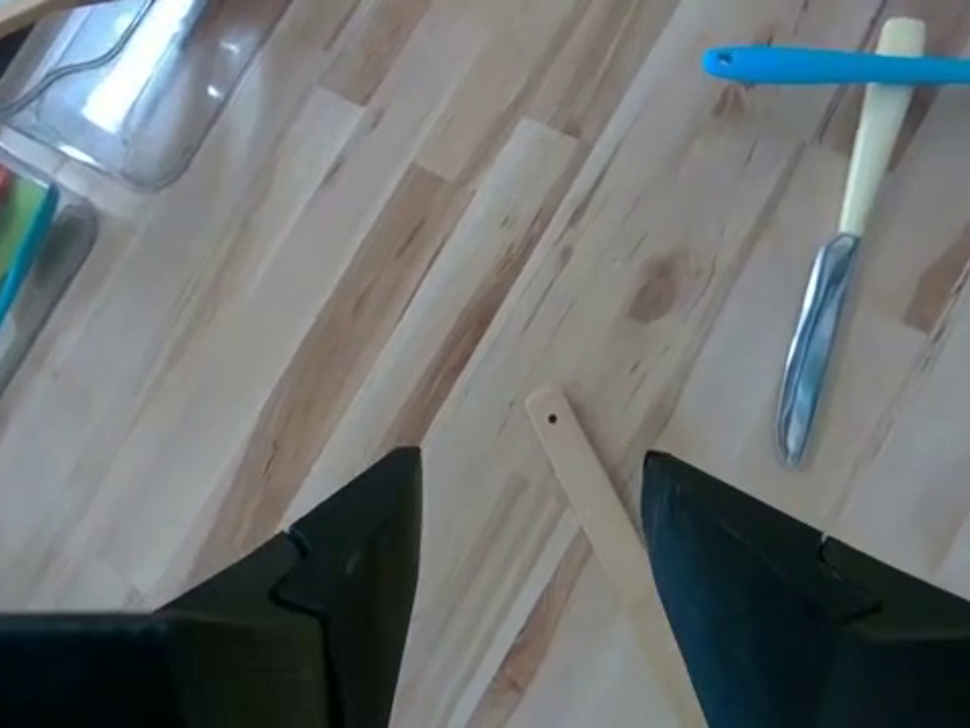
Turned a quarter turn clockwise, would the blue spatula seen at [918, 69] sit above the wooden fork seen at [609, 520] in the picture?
No.

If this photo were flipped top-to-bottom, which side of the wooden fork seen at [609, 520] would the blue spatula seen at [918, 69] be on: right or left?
Right.

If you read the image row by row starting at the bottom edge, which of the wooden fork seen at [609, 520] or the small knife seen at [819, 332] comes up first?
The wooden fork.

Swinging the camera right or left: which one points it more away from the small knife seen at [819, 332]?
Left.

